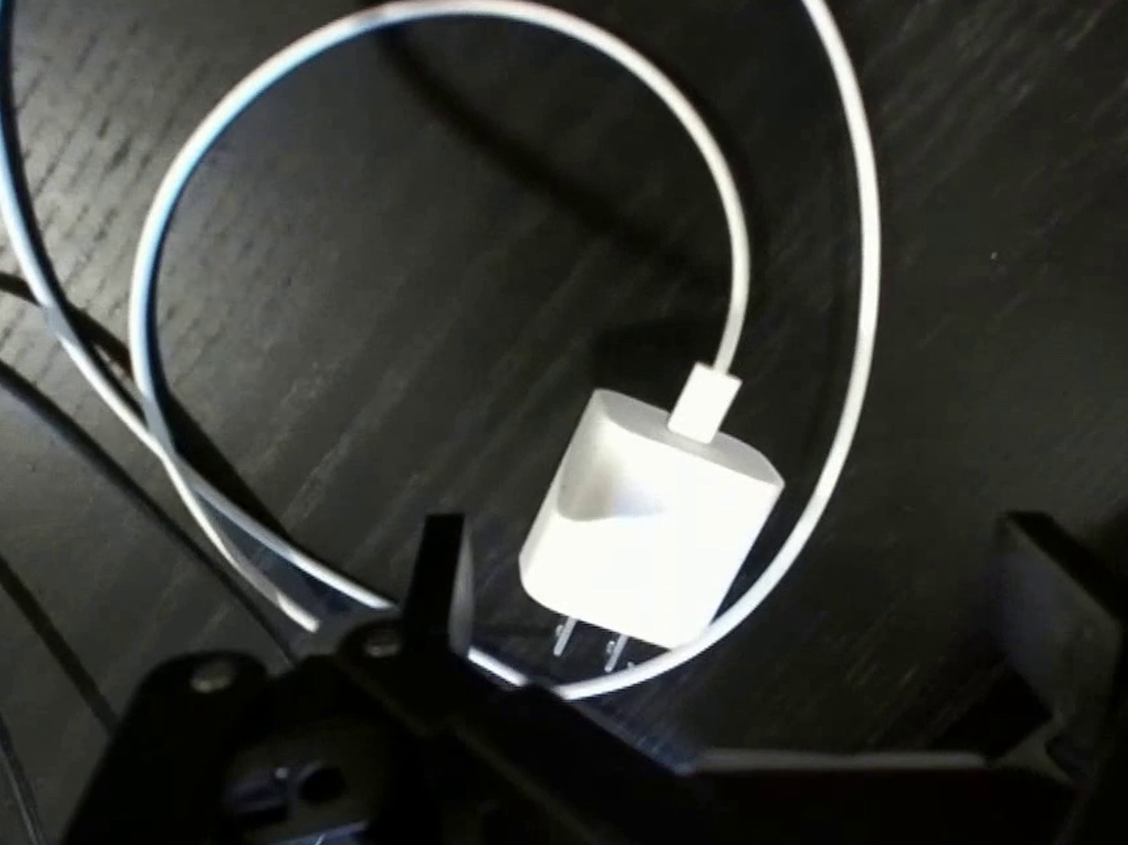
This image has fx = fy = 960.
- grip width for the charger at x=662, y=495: 4.2 cm
